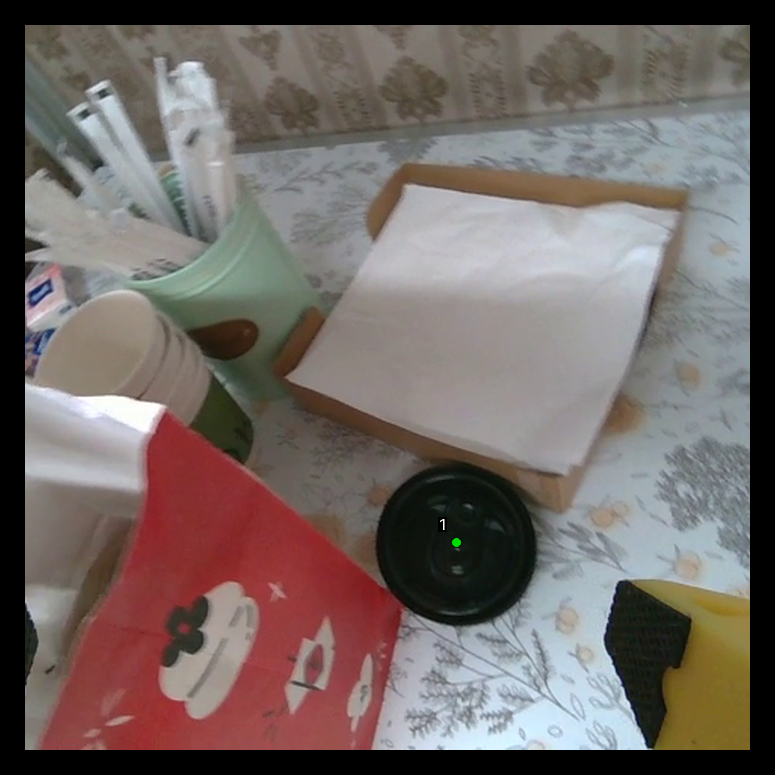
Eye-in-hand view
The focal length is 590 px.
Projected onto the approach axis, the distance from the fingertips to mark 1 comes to 205 mm.
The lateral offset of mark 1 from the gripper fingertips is 83 mm right.
